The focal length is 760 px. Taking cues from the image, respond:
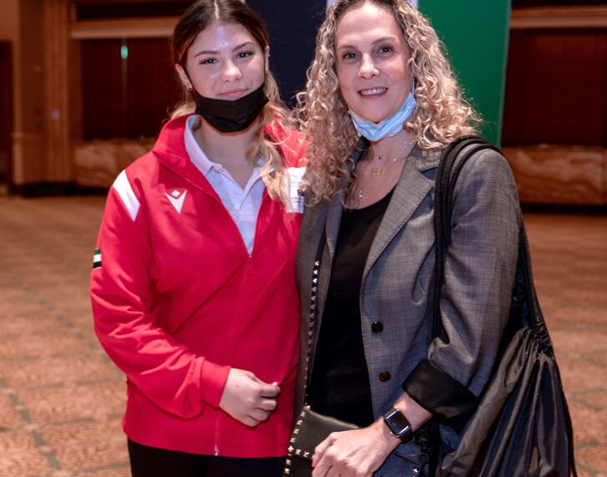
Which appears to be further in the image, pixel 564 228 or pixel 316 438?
pixel 564 228

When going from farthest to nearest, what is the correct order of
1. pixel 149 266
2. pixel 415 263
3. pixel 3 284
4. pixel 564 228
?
pixel 564 228, pixel 3 284, pixel 149 266, pixel 415 263

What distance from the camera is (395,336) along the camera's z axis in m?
1.55

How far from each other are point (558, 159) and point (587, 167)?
1.59 feet

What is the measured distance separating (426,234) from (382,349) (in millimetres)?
252

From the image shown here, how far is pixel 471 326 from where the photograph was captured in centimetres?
145

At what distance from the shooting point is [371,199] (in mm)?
1702

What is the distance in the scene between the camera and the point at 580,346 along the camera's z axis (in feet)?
17.4

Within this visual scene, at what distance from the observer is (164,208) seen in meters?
1.80

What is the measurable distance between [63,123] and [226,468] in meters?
15.0

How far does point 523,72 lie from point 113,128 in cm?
817

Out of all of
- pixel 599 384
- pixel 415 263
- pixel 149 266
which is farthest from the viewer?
pixel 599 384

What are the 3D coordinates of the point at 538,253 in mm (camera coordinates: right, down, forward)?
(2818, 175, 9096)

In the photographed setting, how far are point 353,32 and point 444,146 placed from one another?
0.32m

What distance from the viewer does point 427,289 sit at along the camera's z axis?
1530 millimetres

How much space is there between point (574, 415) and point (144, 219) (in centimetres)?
309

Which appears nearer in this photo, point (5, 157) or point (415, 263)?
point (415, 263)

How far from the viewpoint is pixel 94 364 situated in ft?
15.9

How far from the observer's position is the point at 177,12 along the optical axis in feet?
47.9

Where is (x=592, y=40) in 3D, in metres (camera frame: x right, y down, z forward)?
(4.84, -3.33, 12.68)

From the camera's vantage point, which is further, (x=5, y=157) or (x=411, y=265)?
(x=5, y=157)

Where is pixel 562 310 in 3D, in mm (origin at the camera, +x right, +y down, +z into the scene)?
(2162, 603, 6327)

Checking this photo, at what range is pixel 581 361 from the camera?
16.3 feet
